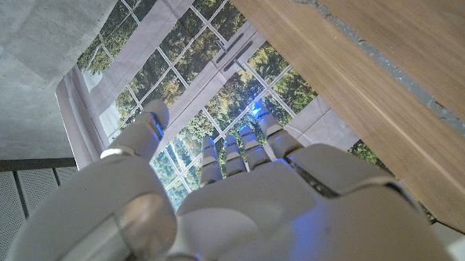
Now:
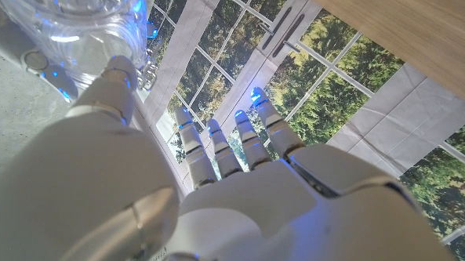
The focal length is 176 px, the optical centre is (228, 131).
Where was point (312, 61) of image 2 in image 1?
[254, 81]
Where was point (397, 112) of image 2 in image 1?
[310, 132]
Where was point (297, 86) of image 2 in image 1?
[240, 100]
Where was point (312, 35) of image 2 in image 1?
[256, 60]
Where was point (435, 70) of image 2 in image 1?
[333, 103]
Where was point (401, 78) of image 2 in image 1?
[314, 106]
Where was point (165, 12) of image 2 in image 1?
[131, 9]
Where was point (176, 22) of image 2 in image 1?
[140, 20]
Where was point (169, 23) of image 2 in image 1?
[134, 19]
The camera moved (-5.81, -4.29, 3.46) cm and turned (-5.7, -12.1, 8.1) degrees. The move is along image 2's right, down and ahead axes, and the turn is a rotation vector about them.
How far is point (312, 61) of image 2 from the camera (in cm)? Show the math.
Same point in image 1: (254, 81)
Lens distortion: small, but non-square pixels can throw off triangulation
Depth by eye ≈ 47.9 cm
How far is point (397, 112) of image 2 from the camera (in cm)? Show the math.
Same point in image 1: (310, 132)
Lens distortion: small
Corrected for the turn = (310, 132) rotated by (5.7, 12.1, -8.1) degrees = (360, 97)
Shift in x = 360 - 397 = -37 px
Pixels from centre = 360 - 228 = 132 px
Depth = (focal length · move right - pixels from centre · move ahead) / shift = (176 · (-5.81) - 132 · 3.46) / (-37) = (-1022.56 - 456.72) / (-37) = -1479.28 / (-37) = 40.0 cm
